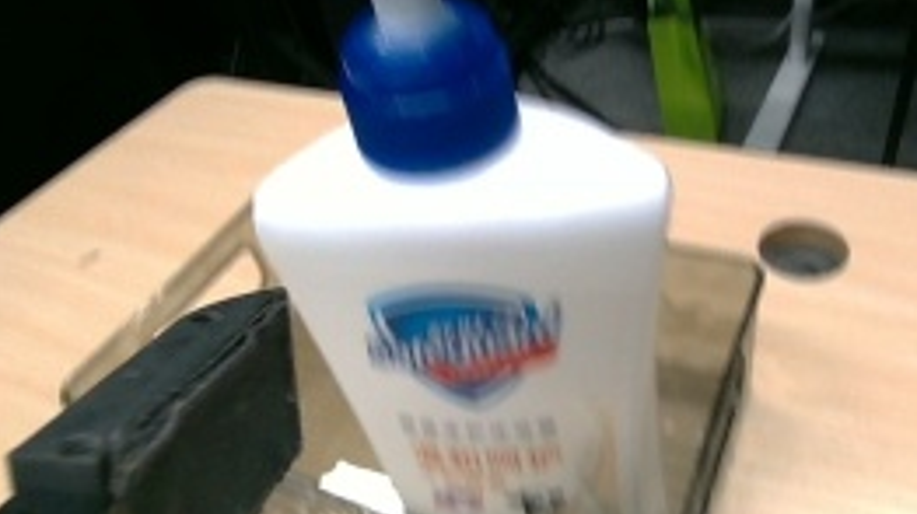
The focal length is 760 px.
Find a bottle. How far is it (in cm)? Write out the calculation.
Location: (460, 225)
Edges: (253, 218), (666, 223)
Size in pixels = sqrt((666 - 253)^2 + (223 - 218)^2) = 413 px
Physical size: about 9.1 cm
Distance = focal length * physical size / size in pixels = 760 * 9.1 / 413 = 16.7 cm
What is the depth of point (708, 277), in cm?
32.9
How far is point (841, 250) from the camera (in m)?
0.430
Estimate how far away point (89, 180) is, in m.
0.583
